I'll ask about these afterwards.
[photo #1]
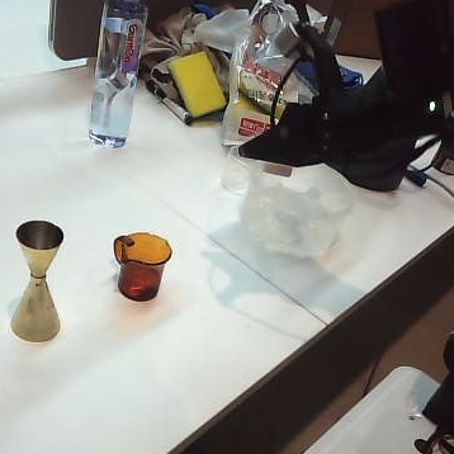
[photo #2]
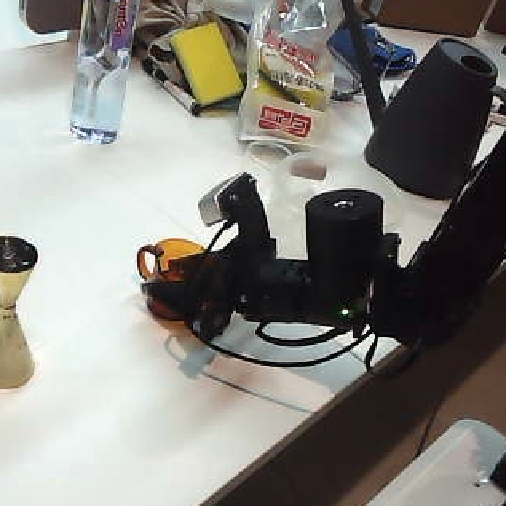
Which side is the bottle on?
Left
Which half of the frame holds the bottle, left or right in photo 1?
Left
